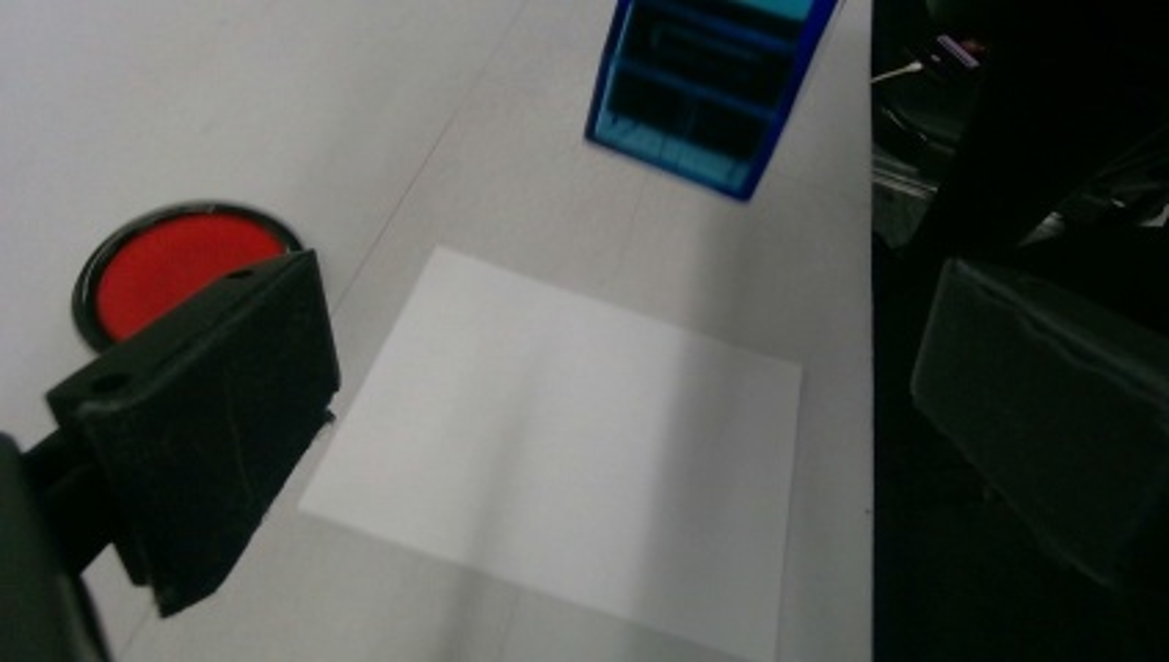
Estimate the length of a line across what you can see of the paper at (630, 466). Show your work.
Actual span ≈ 14.6 cm
Edges: (369, 379), (785, 518)
Span in pixels = √((785 - 369)² + (518 - 379)²) = 439 px
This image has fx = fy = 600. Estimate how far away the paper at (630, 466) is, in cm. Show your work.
Distance from the camera = focal length · actual span / span in pixels = 600 · 14.6 / 439 = 20.0 cm
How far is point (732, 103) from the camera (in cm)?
10.4
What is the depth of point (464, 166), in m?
0.255
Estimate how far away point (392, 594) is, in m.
0.168
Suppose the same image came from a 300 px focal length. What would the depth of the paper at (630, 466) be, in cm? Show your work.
Distance from the camera = focal length · actual span / span in pixels = 300 · 14.6 / 439 = 10.0 cm
